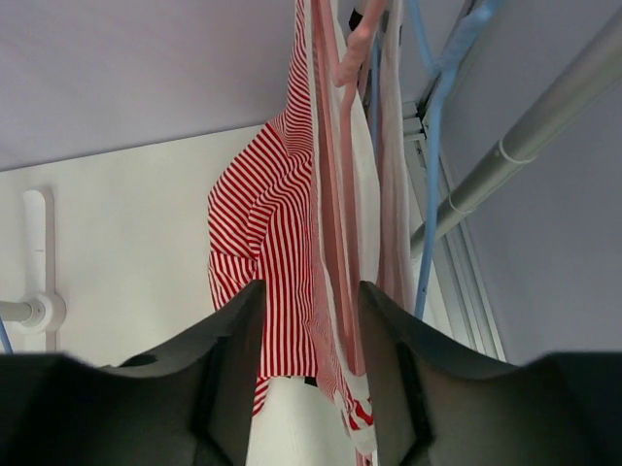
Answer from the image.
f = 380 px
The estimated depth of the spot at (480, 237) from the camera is 556 millimetres.
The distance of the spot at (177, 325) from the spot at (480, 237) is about 454 millimetres.
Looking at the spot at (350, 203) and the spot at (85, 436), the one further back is the spot at (350, 203).
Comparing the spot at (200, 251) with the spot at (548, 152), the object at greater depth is the spot at (200, 251).
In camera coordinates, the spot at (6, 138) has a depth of 513 millimetres.
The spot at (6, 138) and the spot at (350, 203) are 547 millimetres apart.
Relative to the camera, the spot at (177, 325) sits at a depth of 531 millimetres.
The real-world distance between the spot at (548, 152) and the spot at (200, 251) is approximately 454 millimetres.
